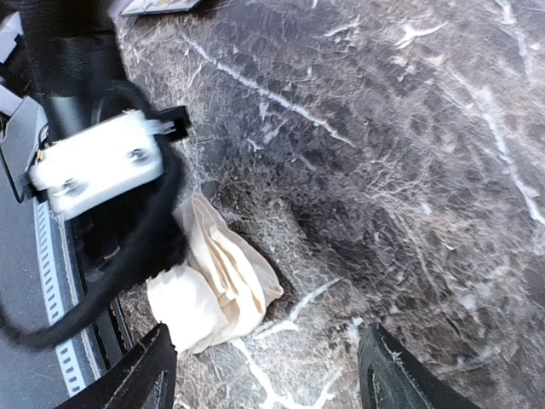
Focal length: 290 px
Estimate depth: pixel [425, 265].
A) 28 centimeters
B) 17 centimeters
C) 48 centimeters
Answer:
B
Compute the depth of pixel [454, 377] in camera coordinates.
A) 25 centimeters
B) 14 centimeters
Answer:
B
What's the camera's distance to pixel [163, 98]?
A) 61 centimeters
B) 30 centimeters
Answer:
B
